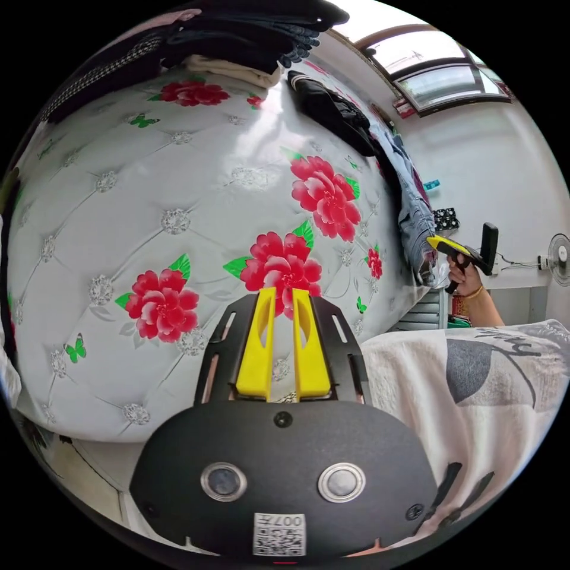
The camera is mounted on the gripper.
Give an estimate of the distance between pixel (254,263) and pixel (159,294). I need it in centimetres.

Straight line: 18.9 cm.

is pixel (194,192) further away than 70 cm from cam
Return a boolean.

False

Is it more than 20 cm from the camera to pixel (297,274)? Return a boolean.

True

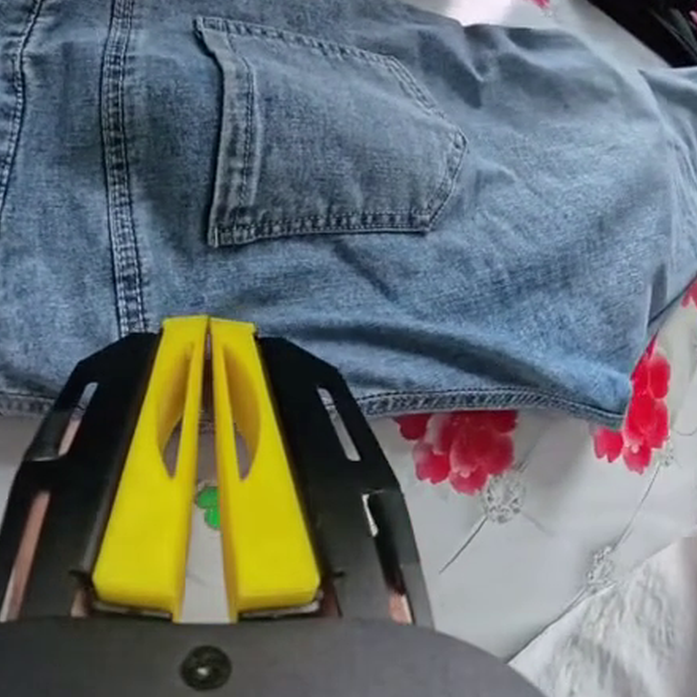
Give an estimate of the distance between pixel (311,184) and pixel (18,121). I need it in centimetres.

Straight line: 18.9 cm.

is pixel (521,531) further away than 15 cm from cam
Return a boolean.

True

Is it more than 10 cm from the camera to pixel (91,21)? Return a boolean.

True

